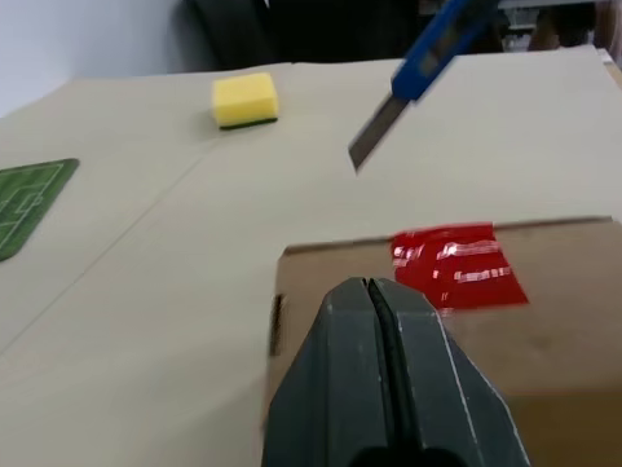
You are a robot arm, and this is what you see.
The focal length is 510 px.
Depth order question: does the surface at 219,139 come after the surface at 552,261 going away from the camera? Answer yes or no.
yes
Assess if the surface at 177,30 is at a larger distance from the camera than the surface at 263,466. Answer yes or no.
yes
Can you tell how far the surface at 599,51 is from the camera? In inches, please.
25.6
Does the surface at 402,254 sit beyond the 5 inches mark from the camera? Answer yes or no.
yes
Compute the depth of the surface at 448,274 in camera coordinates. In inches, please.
7.4
